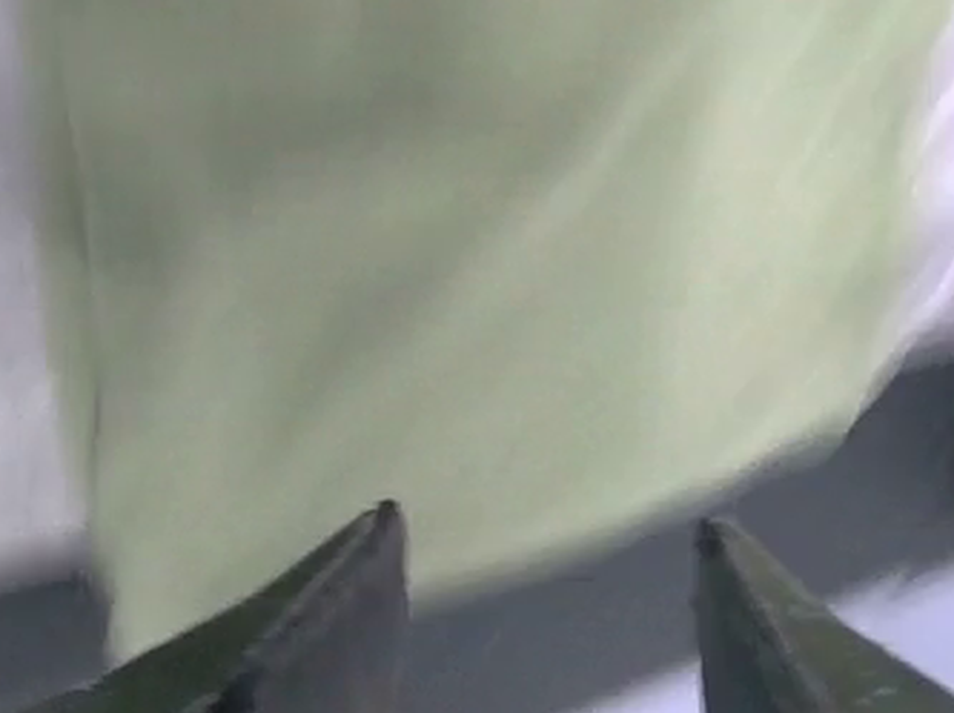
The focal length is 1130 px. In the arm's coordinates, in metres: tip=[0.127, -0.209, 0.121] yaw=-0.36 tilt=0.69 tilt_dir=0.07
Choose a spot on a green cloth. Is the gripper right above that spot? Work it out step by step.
Green cloth: pixel (477, 47)
Spot straight below the gripper: (217, 223)
Offset right in the image ≈ 0.062 m
Offset up in the image ≈ 0.025 m
Image right, in the arm's axes = (cos(yaw), sin(yaw)) = (cos(-0.36), sin(-0.36)) = (0.936, -0.352)
Image up, in the arm's axes = (-sin(yaw), cos(yaw)) = (0.352, 0.936)
Move = offset right * image right + offset up * image up = 0.062 * (0.936, -0.352) + 0.025 * (0.352, 0.936) = (0.067, 0.002) m
New position = tip + move = (0.127, -0.209) + (0.067, 0.002) = (0.194, -0.207) m
Distance to move = sqrt(0.067^2 + 0.002^2) = 0.067 m
Lined up (within 0.02 m)? 0.067 >= 0.02, so no
